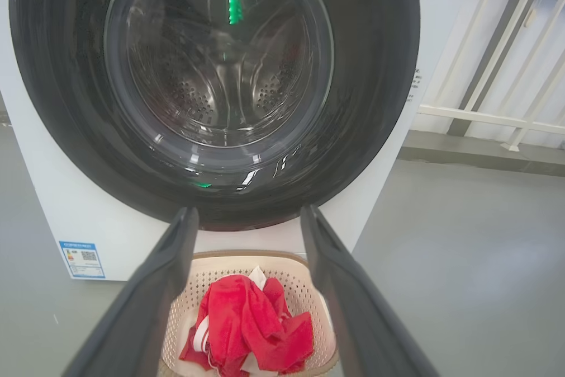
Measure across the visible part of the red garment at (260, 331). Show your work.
Actual span ≈ 22.2 cm
Edge pixels: (199, 307), (312, 352)
Span in the image = √((312 − 199)² + (352 − 307)²) = 122 px
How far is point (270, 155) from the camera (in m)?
0.47
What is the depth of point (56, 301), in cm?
58.4
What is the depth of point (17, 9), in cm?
28.2
